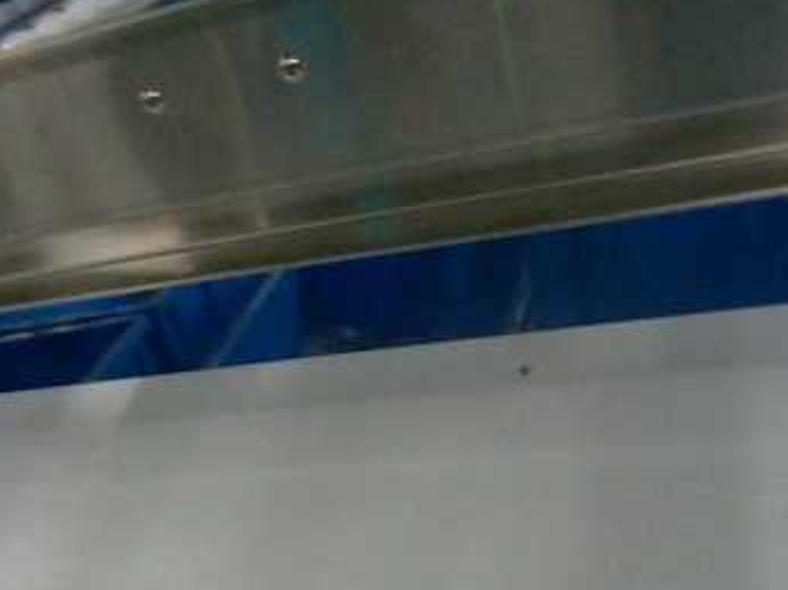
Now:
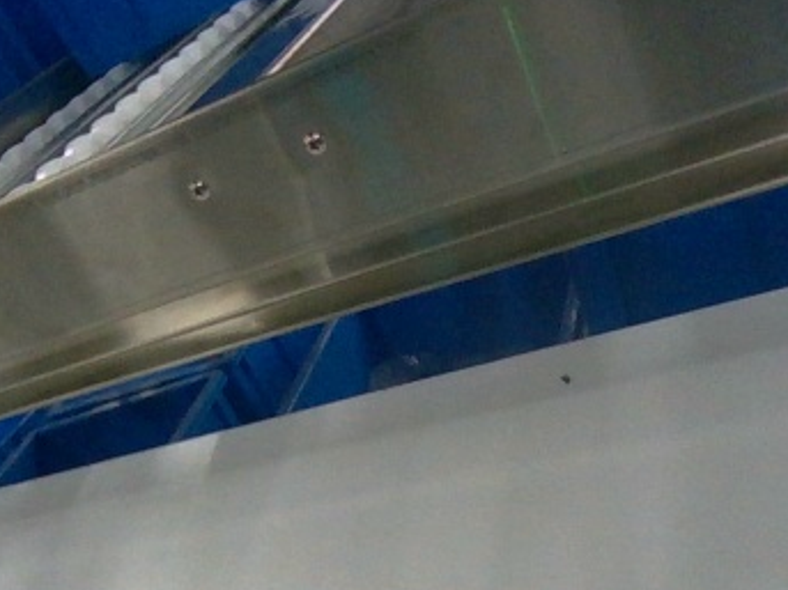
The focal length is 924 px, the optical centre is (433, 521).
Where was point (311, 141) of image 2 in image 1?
[287, 65]
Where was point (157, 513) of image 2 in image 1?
[57, 457]
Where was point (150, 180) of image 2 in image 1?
[95, 81]
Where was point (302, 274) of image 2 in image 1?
[243, 219]
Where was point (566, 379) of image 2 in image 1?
[524, 370]
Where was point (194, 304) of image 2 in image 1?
[125, 233]
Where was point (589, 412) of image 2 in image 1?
[539, 408]
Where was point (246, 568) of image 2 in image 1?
[150, 530]
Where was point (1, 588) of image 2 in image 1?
out of view
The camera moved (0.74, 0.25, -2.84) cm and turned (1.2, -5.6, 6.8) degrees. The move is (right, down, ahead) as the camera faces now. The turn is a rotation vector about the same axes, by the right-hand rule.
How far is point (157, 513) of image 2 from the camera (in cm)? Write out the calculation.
In image 1: (57, 457)
Lens distortion: small
Corrected for the turn = (57, 457) rotated by (-1.2, 5.6, -6.8) degrees = (155, 516)
Parallax in y = 516 - 513 = 3 px, too small to triangulate
Estimated depth ≈ 52.4 cm
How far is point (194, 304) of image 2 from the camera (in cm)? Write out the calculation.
In image 1: (125, 233)
Lens distortion: small
Corrected for the turn = (125, 233) rotated by (-1.2, 5.6, -6.8) degrees = (194, 294)
Parallax in y = 294 - 304 = -10 px
Pixels from centre = 294 - 521 = -227 px
Depth = (focal length * move down - pixels from centre * move ahead) / parallax = (924 * 0.25 - (-227) * (-2.84)) / (-10) = (231 - 644.68) / (-10) = -413.68 / (-10) = 41.4 cm
